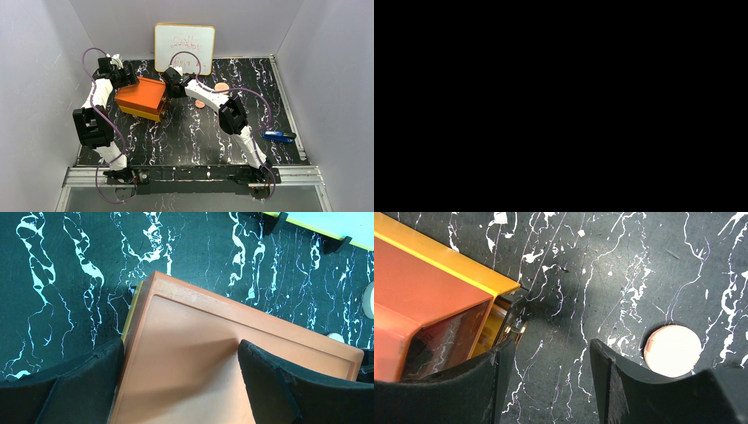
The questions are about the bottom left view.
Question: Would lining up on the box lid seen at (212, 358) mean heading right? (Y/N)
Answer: Y

